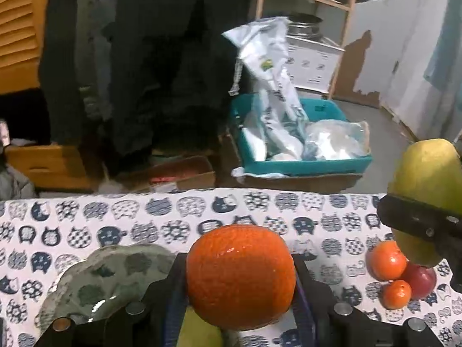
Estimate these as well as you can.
the dull orange fruit at pixel (240, 268) width estimate ... 4 centimeters
deeper of the dull orange fruit at pixel (240, 268) and the bright red apple ... the bright red apple
